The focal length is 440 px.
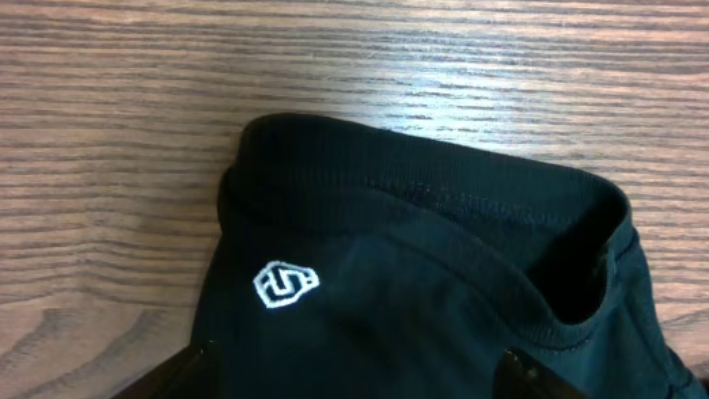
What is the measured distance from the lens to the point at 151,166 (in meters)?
0.140

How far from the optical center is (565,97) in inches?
5.74

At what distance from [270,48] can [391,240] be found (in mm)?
72

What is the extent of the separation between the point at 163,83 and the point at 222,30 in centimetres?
2.4

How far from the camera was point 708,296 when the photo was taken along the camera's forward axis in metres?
0.154

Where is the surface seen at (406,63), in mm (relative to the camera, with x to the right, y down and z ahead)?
(17, -44, 142)

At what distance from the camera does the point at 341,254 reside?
0.140 meters

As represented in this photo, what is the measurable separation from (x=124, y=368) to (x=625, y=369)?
0.168 m

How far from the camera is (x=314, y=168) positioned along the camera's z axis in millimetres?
137

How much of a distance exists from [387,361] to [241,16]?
4.76 inches

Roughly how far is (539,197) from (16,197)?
16.6 centimetres

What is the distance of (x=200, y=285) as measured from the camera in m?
0.143

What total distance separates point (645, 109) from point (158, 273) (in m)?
0.171

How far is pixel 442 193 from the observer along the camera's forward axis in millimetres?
141

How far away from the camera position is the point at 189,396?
7.9 centimetres

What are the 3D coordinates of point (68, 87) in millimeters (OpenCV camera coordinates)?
(-88, -34, 136)

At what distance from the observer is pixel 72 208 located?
0.139 meters

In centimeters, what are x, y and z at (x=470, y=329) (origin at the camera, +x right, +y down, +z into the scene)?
(3.9, 4.3, 14.5)
